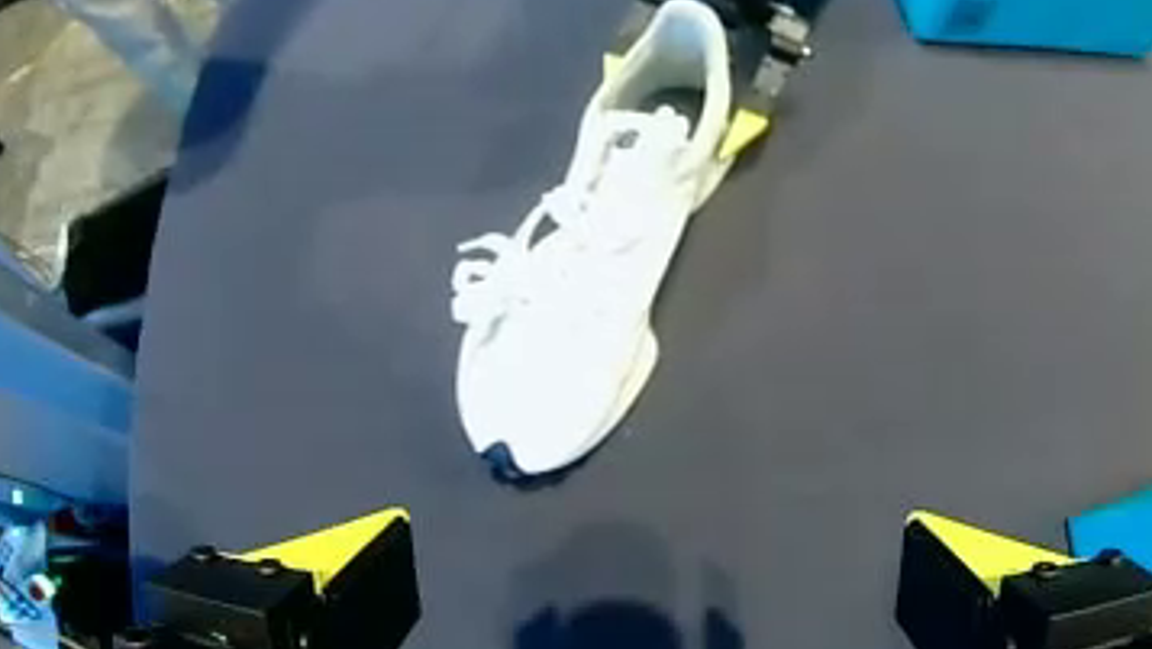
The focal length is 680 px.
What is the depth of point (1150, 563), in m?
0.295
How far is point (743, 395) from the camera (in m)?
0.413
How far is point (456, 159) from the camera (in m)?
0.469
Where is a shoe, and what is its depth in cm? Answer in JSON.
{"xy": [556, 292], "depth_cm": 37.2}
